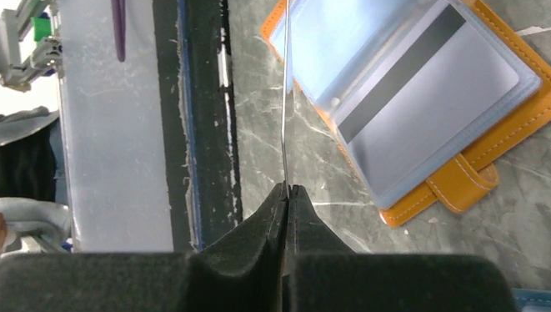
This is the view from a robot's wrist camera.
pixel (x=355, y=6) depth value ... 190 mm
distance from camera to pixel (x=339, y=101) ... 205 mm
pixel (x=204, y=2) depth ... 315 mm
